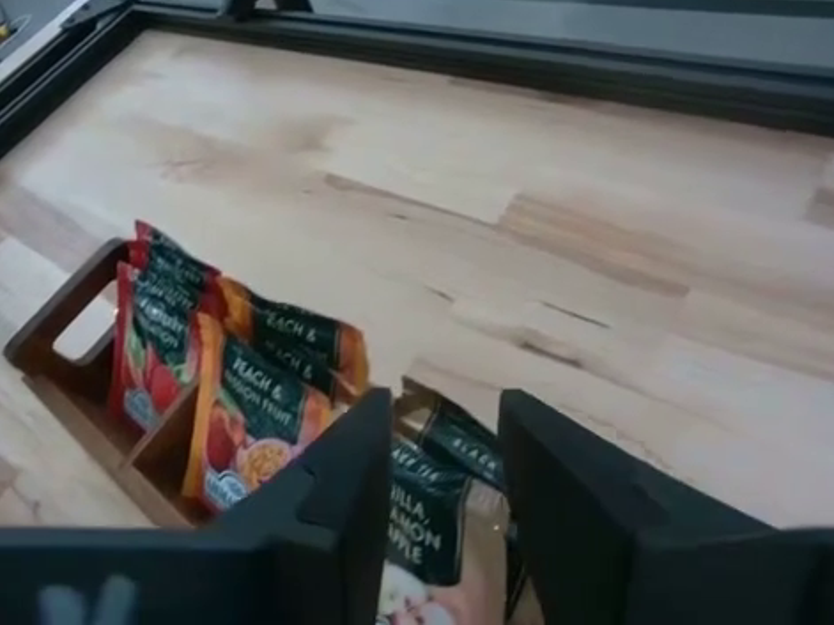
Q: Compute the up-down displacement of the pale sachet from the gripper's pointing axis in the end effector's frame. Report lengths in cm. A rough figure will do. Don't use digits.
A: down four centimetres
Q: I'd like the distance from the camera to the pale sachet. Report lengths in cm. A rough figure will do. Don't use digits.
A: fifteen centimetres
